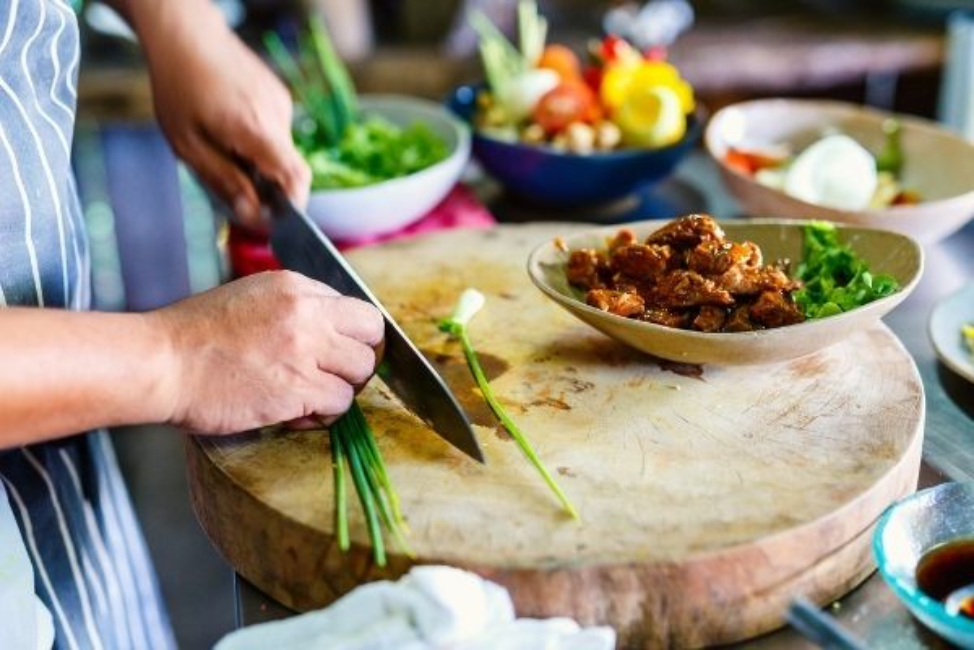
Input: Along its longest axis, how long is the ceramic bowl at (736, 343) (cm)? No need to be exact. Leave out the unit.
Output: 21
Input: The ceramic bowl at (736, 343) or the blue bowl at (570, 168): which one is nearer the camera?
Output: ceramic bowl
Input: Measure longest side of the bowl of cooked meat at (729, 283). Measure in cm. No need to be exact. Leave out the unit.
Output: 23
